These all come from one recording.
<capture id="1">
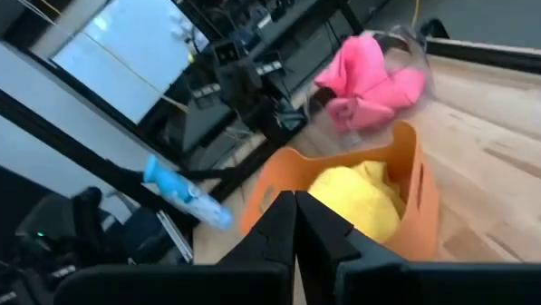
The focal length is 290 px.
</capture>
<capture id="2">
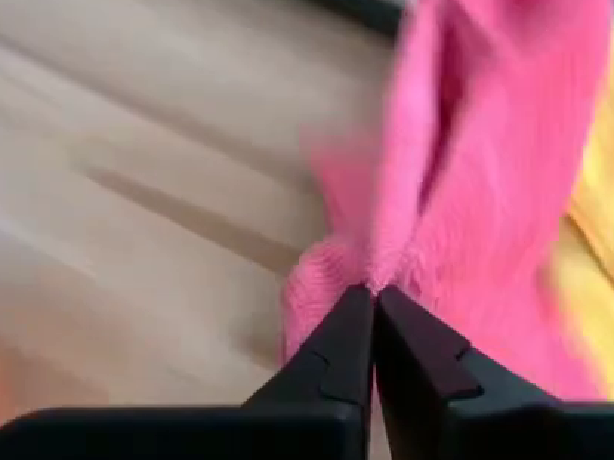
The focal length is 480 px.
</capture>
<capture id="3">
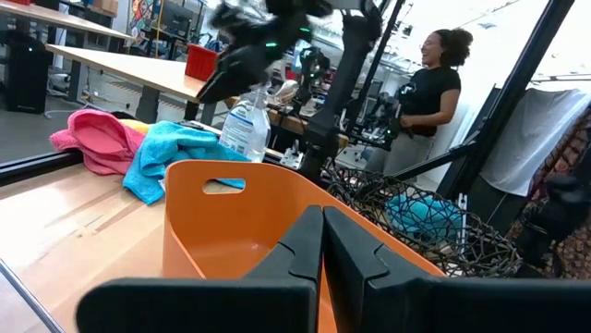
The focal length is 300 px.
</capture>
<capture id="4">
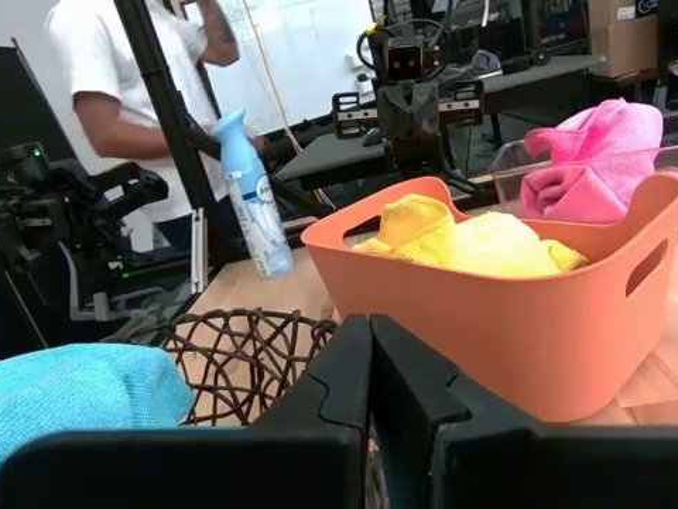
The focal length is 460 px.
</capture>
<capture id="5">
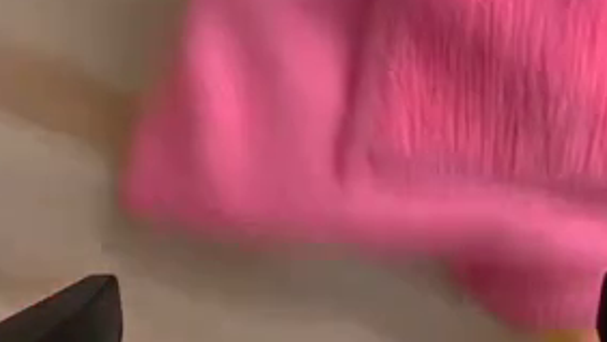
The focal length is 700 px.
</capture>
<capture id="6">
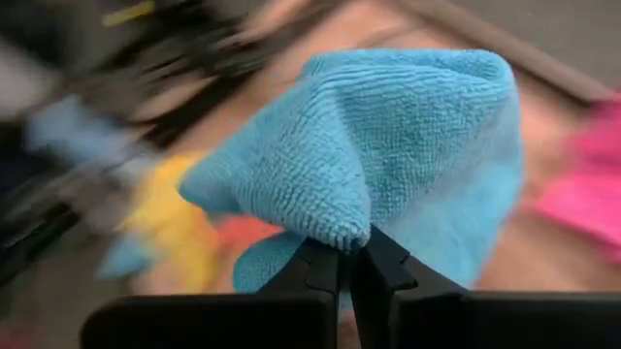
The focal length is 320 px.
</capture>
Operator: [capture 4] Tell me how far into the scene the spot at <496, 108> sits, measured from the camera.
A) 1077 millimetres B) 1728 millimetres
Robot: A
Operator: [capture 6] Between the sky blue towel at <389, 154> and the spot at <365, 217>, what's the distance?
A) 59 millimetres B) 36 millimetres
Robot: B
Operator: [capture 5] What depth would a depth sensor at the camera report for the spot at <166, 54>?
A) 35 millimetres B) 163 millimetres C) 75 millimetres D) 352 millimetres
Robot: B
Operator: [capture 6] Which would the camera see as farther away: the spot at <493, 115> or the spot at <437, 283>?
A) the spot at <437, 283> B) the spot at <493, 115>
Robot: B
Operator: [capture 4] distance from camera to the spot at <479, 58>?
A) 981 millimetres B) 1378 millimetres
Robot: B
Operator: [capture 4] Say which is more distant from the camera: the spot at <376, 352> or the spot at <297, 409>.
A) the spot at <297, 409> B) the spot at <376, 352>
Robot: B
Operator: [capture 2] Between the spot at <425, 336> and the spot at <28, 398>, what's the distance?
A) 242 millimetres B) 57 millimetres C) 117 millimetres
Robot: A
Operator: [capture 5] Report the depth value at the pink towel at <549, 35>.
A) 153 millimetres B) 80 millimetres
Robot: A
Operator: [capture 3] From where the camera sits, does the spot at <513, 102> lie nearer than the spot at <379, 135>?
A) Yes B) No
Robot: A
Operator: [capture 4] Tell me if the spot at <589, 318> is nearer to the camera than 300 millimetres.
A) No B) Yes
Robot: B
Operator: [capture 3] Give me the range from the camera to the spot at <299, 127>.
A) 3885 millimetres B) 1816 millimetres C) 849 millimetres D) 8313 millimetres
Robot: B
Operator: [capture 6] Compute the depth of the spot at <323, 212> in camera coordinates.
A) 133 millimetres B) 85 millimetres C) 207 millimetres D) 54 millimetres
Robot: B
